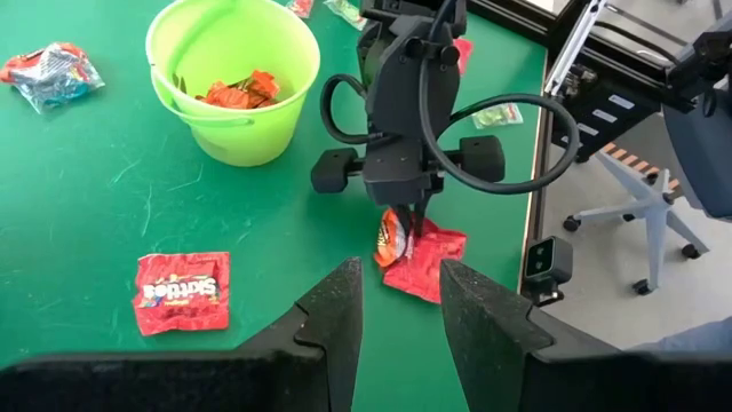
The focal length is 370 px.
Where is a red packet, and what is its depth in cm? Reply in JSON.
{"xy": [181, 299], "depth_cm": 32.6}
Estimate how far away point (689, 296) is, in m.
1.543
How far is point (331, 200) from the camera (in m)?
0.415
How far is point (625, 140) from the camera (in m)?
1.801
